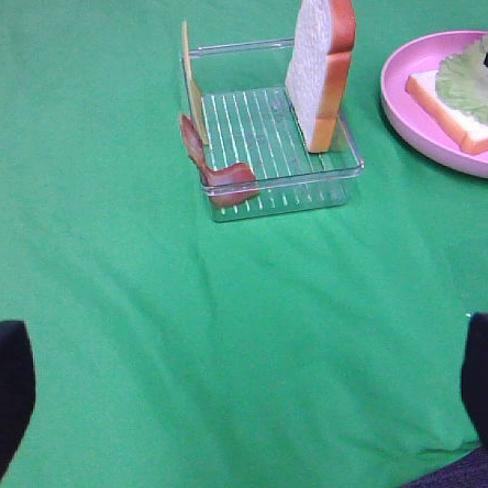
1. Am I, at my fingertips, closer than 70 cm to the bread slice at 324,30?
Yes.
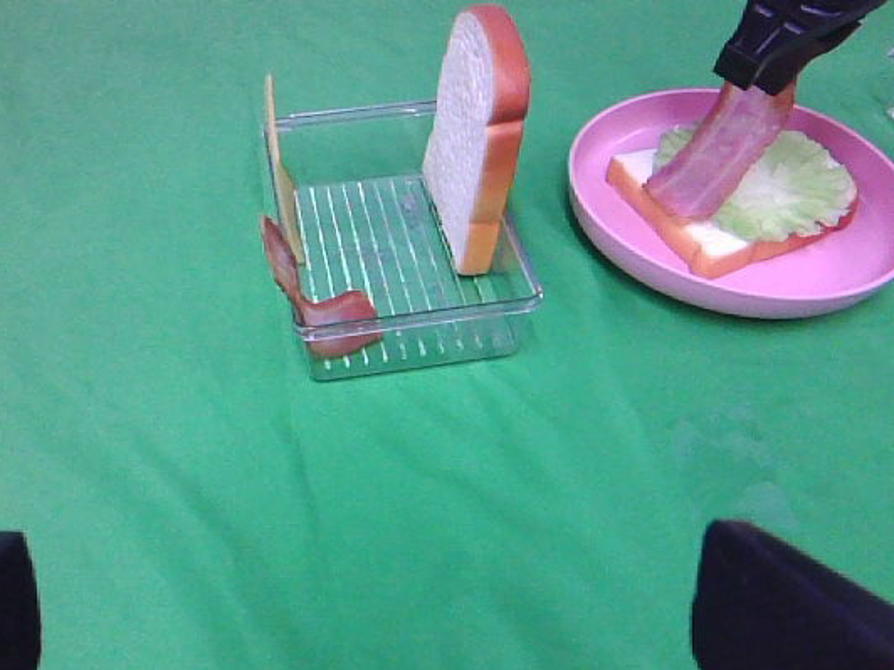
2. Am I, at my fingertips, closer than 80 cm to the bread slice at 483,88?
Yes.
